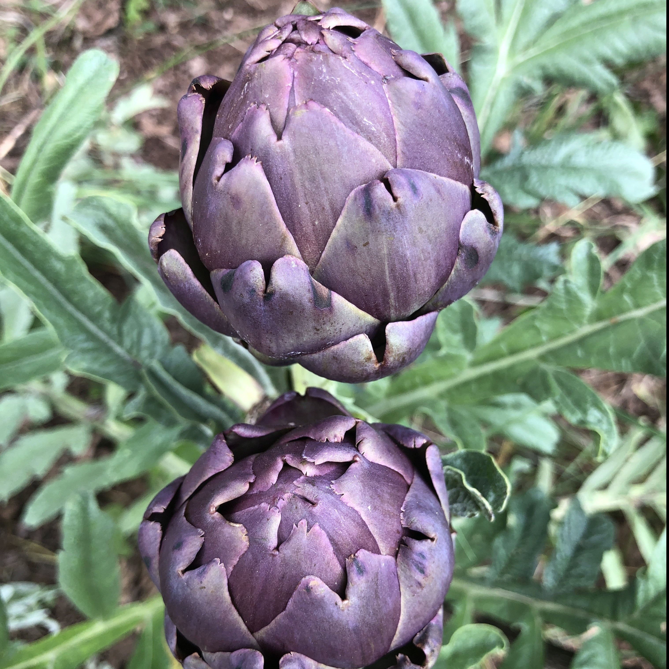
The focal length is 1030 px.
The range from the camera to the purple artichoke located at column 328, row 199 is 11.3 inches.
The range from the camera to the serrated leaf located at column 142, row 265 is 14.4 inches.
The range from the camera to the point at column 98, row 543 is 16.0 inches.
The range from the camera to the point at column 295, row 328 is 11.5 inches.
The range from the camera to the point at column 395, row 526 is 12.1 inches.
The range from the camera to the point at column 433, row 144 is 11.6 inches.
